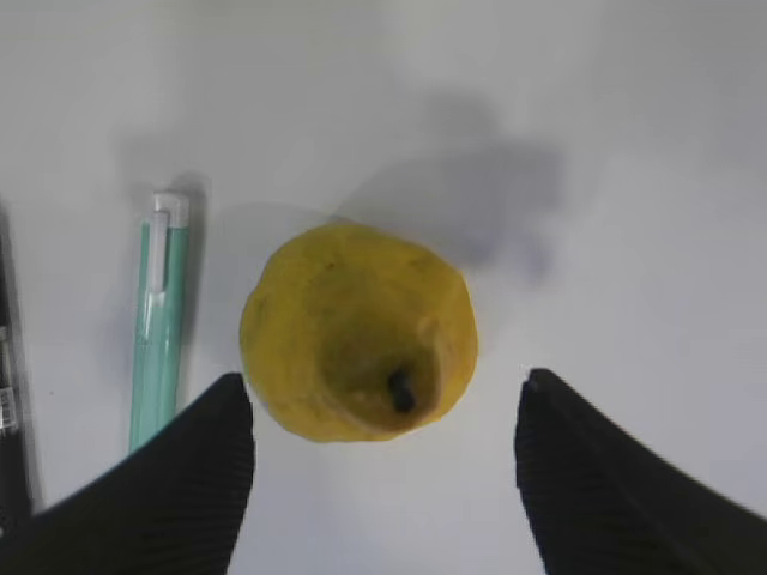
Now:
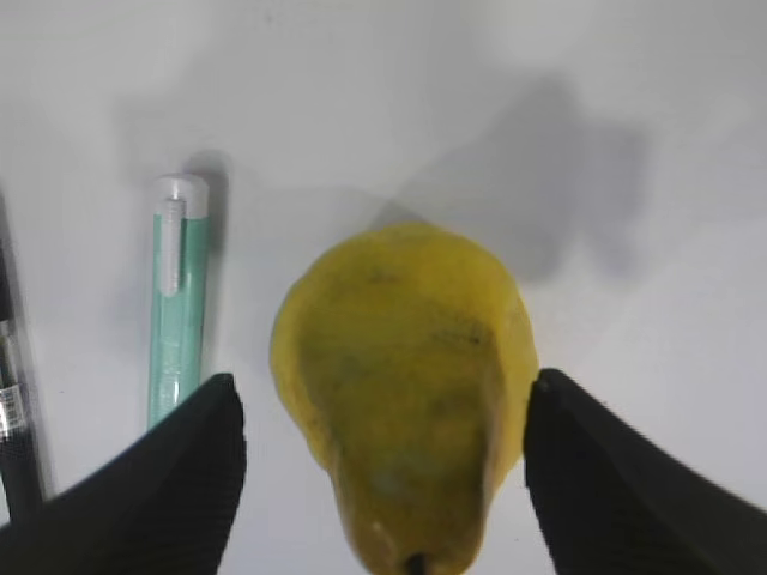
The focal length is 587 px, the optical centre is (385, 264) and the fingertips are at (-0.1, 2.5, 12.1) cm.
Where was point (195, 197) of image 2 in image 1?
[178, 209]
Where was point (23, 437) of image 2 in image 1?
[14, 437]
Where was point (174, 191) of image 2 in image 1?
[158, 206]
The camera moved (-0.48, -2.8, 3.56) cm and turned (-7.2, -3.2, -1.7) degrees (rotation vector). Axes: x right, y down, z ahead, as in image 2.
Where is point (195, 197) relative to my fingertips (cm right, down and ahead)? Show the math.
Same point in image 1: (178, 209)
Lens distortion: small
Without the rotation = (178, 209) rotated by (7.2, 3.2, 1.7) degrees = (213, 129)
Parallax in y = 129 - 197 = -68 px
Pixels from centre = 129 - 264 = -135 px
Depth = (focal length * move down - pixels from centre * move ahead) / parallax = (587 * (-2.8) - (-135) * 3.56) / (-68) = (-1643.6 - (-480.6)) / (-68) = -1163 / (-68) = 17.1 cm
Right of the camera = (x - centre x) * depth / focal length = (195 - 385) * 17.1 / 587 = -5.5 cm
Down from the camera = (y - centre y) * depth / focal length = (197 - 264) * 17.1 / 587 = -2.0 cm
From the fingertips = (right, down, depth) - fingertips = (-5.5, -2.0, 17.1) - (-0.1, 2.5, 12.1) = (-5.4, -4.5, 5.0) cm
Between the fingers? no
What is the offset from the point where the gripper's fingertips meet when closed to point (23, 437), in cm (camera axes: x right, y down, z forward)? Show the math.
Same point in image 1: (14, 437)
Lens distortion: small
Without the rotation = (14, 437) rotated by (7.2, 3.2, 1.7) degrees = (64, 345)
Parallax in y = 345 - 437 = -92 px
Pixels from centre = 345 - 264 = 81 px
Depth = (focal length * move down - pixels from centre * move ahead) / parallax = (587 * (-2.8) - 81 * 3.56) / (-92) = (-1643.6 - 288.36) / (-92) = -1931.96 / (-92) = 21.0 cm
Right of the camera ≈ -12.8 cm
Down from the camera ≈ 6.1 cm
From the fingertips = (right, down, depth) - fingertips = (-12.8, 6.1, 21.0) - (-0.1, 2.5, 12.1) = (-12.7, 3.6, 8.9) cm
Between the fingers? no
